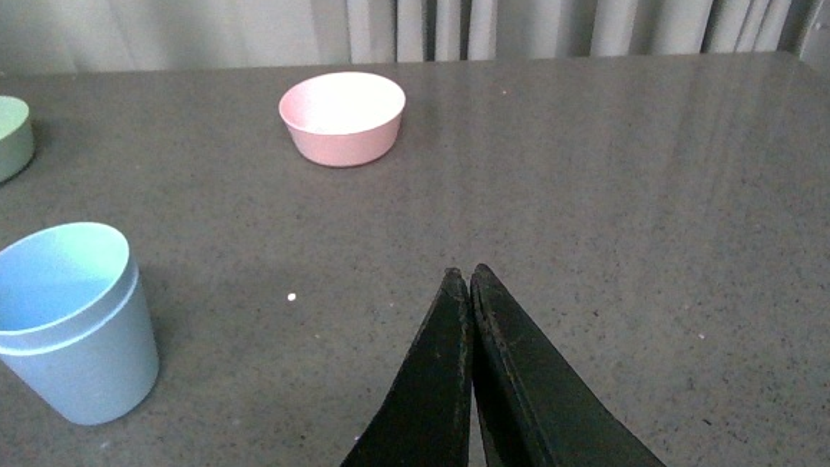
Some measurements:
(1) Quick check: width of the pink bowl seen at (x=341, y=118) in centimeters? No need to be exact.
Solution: 11 centimetres
